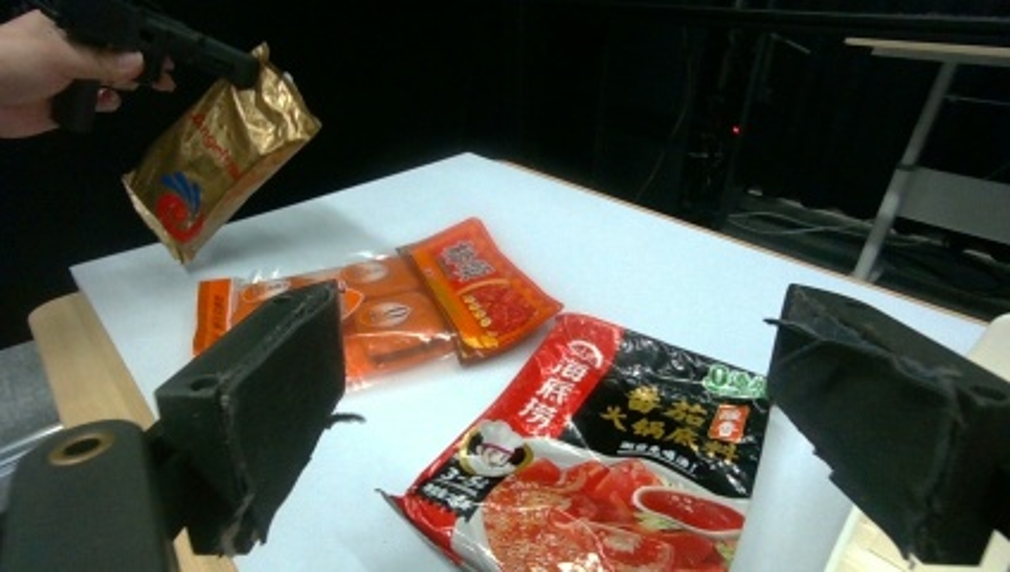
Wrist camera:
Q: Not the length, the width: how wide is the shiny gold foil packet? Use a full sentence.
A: The width of the shiny gold foil packet is 0.090 m.
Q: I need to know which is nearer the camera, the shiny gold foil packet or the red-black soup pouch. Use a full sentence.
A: Between the shiny gold foil packet and the red-black soup pouch, the one that comes first in depth is the red-black soup pouch.
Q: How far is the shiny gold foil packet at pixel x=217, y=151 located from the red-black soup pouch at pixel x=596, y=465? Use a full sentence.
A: distance from the shiny gold foil packet to the red-black soup pouch is roughly 0.393 m
